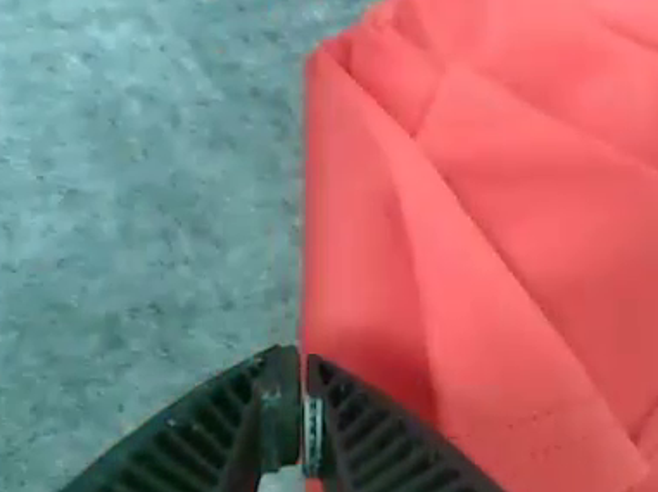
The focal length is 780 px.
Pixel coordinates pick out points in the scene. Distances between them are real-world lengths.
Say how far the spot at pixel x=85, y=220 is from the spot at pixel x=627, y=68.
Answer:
approximately 4.3 inches
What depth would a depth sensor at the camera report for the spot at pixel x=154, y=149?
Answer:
approximately 6.2 inches
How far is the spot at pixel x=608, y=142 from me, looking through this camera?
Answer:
approximately 5.8 inches
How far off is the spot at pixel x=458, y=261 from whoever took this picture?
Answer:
approximately 5.8 inches
